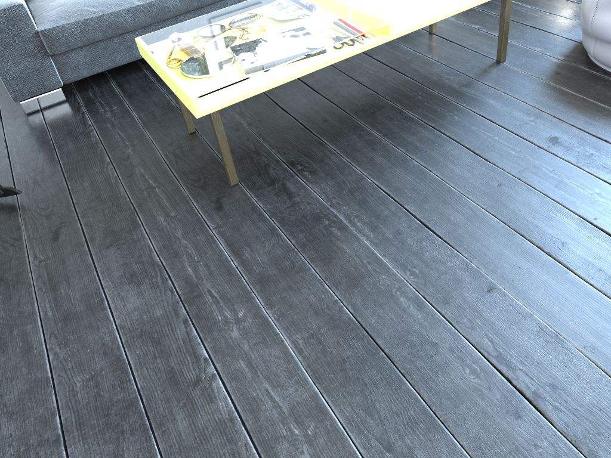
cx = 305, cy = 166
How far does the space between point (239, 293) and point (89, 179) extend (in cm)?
87

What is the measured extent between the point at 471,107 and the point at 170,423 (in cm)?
146

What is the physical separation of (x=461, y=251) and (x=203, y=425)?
77 centimetres

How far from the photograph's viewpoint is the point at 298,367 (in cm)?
121

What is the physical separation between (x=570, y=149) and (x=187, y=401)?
1.36 metres

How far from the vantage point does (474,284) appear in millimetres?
1324

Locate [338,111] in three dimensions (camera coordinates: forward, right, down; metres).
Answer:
(2.07, 0.13, -0.22)

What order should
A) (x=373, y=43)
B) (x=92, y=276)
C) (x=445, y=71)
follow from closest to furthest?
(x=92, y=276)
(x=373, y=43)
(x=445, y=71)

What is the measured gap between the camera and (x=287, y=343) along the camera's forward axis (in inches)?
50.0

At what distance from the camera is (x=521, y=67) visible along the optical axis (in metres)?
2.15

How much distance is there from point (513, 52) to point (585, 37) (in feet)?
0.91

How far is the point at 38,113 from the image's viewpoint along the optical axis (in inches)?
95.9

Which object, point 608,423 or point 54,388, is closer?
point 608,423

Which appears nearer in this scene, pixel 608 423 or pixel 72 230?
pixel 608 423

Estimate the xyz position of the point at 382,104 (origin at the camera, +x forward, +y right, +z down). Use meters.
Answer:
(2.07, 0.30, -0.24)

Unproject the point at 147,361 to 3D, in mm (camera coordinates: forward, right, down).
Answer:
(1281, -385, 475)

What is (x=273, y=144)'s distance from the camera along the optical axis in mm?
1953

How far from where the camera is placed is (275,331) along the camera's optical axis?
1.29 meters

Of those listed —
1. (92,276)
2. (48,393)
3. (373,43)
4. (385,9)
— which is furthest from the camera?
(385,9)

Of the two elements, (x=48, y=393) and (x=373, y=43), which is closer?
(x=48, y=393)

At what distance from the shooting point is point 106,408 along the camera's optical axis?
120 cm

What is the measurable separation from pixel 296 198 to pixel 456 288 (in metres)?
0.59

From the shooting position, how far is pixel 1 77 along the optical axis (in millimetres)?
2292
